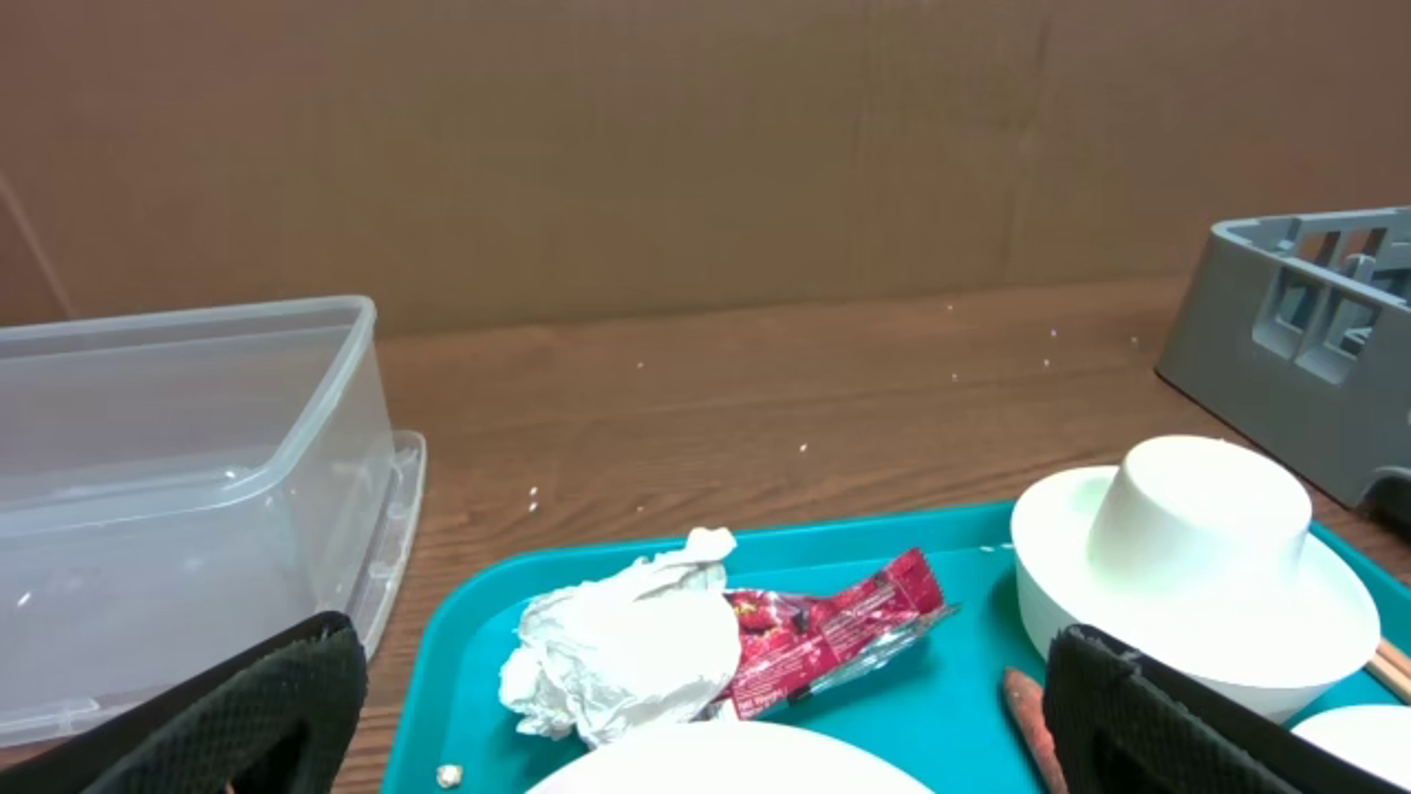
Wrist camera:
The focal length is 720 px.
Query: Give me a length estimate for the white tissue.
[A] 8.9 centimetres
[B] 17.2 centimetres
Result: A
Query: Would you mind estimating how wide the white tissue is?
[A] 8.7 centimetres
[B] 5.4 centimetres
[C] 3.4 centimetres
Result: B
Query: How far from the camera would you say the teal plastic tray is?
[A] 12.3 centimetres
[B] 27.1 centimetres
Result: B
